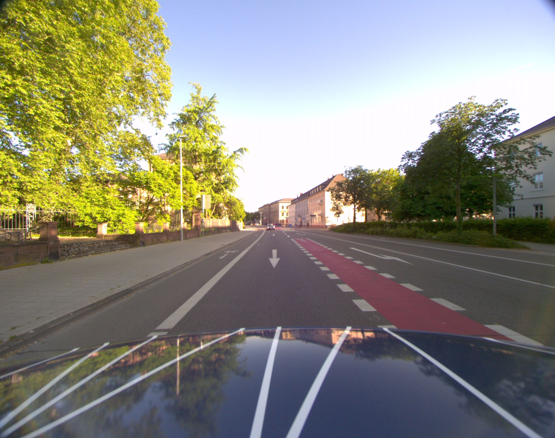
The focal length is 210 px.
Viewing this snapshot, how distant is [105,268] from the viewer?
7362 mm

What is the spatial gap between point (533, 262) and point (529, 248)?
6.41 m

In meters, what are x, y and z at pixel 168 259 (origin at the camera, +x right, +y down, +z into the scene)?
(-4.78, 1.81, 9.07)

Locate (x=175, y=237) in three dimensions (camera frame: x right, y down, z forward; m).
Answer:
(-8.16, 1.51, 16.54)

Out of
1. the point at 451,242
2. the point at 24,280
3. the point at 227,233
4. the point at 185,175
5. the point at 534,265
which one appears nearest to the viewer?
the point at 24,280

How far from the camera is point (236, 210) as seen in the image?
40.4 metres

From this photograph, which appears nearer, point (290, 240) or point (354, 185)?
point (290, 240)

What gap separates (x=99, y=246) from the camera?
35.4 ft

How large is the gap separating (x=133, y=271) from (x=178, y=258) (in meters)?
2.46

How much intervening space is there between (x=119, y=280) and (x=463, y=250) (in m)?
16.4

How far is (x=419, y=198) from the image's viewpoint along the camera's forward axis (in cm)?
3093

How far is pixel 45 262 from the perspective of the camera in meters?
7.36

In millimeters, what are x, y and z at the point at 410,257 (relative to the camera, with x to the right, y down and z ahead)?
(5950, 1741, 9089)

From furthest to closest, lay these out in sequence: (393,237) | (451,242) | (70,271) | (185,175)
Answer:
1. (393,237)
2. (185,175)
3. (451,242)
4. (70,271)

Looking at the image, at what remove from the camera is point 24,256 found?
6.80 meters

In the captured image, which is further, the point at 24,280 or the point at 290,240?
the point at 290,240

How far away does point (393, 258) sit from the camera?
351 inches

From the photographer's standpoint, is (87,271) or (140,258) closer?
(87,271)

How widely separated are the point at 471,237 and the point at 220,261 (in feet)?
53.4

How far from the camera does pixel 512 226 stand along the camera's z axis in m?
15.7

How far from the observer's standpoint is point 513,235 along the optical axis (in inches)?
611

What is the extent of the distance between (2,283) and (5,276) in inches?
40.4

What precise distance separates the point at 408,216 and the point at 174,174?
3565cm
